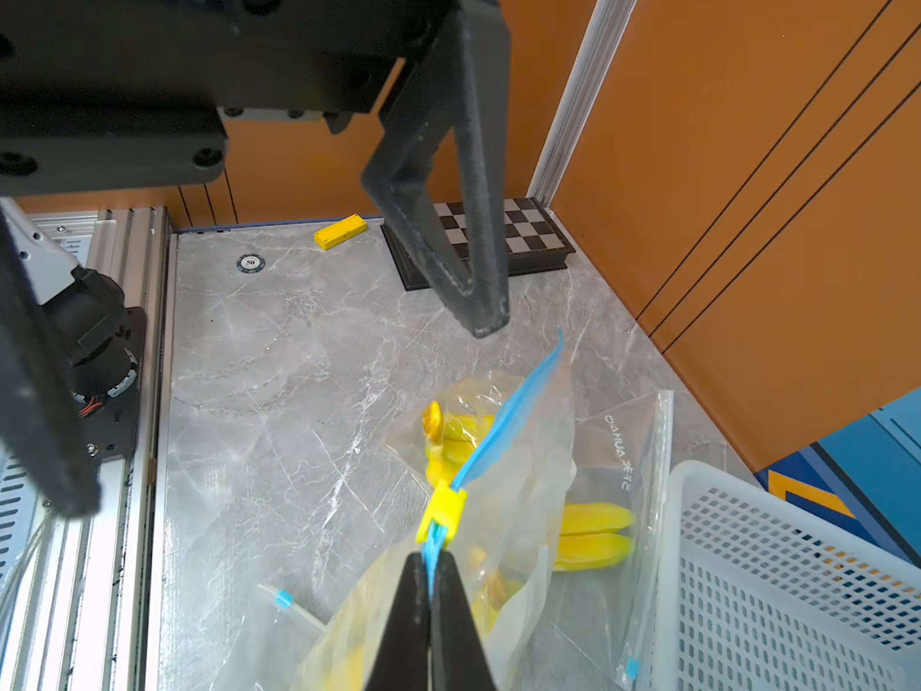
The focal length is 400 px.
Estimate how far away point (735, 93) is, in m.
0.52
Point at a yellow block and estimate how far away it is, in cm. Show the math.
Pixel: (327, 238)
Opposite edges: (316, 243), (363, 219)
Apparent span = √((363 - 316)² + (243 - 219)²) = 53 px
True span ≈ 9.3 cm
Distance = focal length × true span / apparent span = 400 × 9.3 / 53 = 70.2 cm
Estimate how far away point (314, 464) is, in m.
0.45
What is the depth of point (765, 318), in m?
0.53
